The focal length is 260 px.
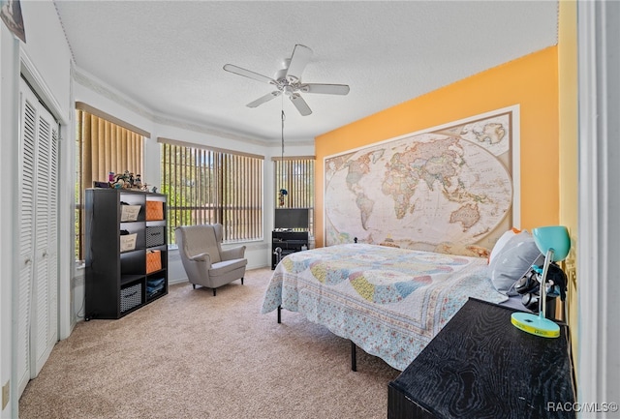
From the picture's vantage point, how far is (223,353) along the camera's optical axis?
7.32 feet

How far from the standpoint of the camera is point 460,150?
3.09 metres

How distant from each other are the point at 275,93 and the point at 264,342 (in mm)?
2515

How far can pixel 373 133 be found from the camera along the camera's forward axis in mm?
4102

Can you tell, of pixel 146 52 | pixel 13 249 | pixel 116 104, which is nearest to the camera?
pixel 13 249

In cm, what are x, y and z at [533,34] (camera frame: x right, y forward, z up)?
(196, 228, 154)

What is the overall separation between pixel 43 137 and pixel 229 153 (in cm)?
303

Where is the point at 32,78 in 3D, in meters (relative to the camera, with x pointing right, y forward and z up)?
(-1.78, 1.67, 0.84)

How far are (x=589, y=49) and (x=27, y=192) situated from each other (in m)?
2.70

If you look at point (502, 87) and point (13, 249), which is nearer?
point (13, 249)

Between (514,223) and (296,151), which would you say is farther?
(296,151)

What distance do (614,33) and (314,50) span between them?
8.28ft

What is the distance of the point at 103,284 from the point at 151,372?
4.99 feet

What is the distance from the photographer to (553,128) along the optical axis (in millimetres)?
2445

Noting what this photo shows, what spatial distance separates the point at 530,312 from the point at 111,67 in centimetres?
414

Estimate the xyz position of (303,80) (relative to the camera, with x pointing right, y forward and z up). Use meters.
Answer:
(-0.07, 3.07, 1.53)

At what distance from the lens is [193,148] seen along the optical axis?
459 cm

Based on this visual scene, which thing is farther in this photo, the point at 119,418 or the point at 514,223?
the point at 514,223

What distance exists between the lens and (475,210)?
117 inches

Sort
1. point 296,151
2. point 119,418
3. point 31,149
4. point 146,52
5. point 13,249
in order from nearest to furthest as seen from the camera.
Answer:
point 13,249 < point 119,418 < point 31,149 < point 146,52 < point 296,151

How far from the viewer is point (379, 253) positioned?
9.76ft

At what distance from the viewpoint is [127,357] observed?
7.13 feet

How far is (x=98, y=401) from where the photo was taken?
1.69 metres
